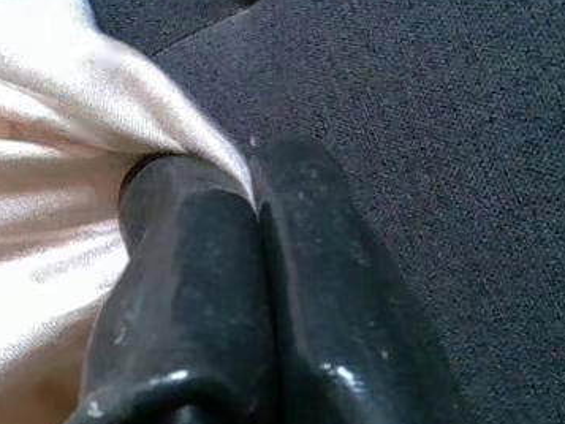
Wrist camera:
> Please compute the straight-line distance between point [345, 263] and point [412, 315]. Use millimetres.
8 millimeters.
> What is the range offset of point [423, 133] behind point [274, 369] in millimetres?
130 millimeters.
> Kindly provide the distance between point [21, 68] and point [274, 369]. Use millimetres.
67 millimeters.
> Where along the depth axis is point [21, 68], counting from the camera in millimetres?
97 millimeters.
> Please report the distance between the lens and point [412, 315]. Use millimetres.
62 millimeters.
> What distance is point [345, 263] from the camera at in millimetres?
63 millimeters.
